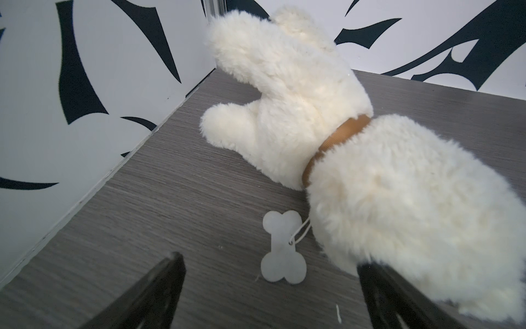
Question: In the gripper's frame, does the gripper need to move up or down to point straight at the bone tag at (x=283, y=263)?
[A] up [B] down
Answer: [B]

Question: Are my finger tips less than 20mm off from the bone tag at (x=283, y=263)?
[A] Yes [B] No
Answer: [B]

